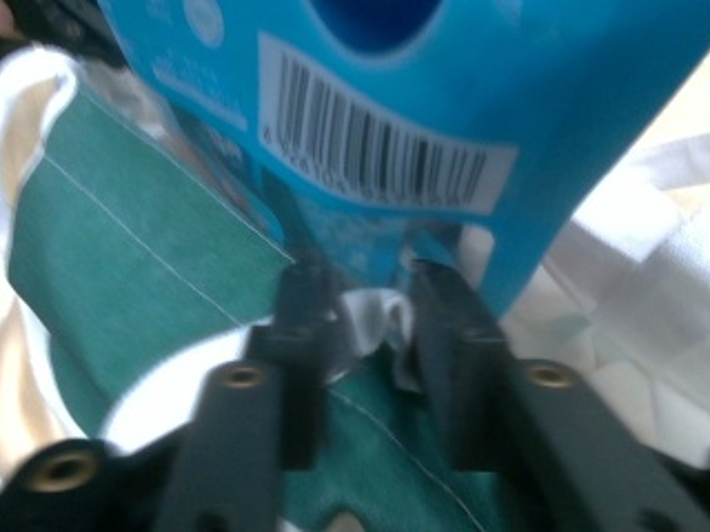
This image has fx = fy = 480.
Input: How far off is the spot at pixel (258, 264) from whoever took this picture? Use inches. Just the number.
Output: 7.1
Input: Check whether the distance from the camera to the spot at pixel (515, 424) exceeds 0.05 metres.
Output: yes
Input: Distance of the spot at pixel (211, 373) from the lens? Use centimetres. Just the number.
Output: 7.1
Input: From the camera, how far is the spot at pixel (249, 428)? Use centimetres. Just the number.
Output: 6.0
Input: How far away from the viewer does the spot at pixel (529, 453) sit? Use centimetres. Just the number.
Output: 6.4
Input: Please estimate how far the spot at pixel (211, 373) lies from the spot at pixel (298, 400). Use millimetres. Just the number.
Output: 16
